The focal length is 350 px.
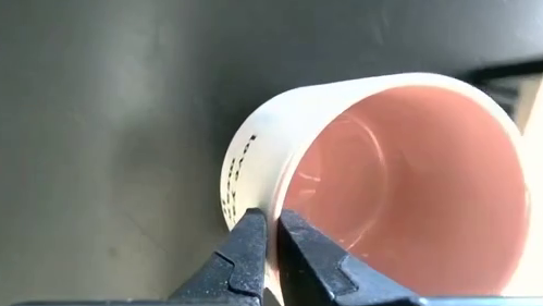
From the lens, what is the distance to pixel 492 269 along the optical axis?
129mm

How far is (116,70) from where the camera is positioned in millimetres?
191

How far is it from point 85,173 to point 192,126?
0.067 metres

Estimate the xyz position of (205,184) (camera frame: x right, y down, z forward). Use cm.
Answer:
(-4.1, 1.9, 21.2)

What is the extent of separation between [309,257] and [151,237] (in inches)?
6.43

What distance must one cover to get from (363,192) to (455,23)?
0.425ft

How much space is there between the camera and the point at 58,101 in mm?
187

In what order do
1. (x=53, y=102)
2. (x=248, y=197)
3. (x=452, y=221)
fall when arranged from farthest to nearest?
(x=53, y=102)
(x=452, y=221)
(x=248, y=197)

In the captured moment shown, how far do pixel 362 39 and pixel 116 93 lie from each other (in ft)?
0.480

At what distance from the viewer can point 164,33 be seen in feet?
0.634

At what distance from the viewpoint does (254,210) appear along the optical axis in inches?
4.01

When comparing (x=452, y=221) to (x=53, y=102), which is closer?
(x=452, y=221)

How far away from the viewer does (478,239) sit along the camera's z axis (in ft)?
0.447

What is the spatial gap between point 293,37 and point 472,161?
118 mm

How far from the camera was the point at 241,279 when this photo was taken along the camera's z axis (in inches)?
2.48

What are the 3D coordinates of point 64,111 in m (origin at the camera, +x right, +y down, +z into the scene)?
(-0.115, -0.023, 0.188)

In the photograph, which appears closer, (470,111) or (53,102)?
(470,111)

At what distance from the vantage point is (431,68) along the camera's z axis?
23.0 centimetres

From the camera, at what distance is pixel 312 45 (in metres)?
0.212

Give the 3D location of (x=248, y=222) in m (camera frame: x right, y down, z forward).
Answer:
(-0.006, 0.018, 0.093)

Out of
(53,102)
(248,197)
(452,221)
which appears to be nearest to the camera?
(248,197)

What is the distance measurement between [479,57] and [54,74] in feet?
0.834

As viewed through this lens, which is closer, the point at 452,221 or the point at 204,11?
the point at 452,221
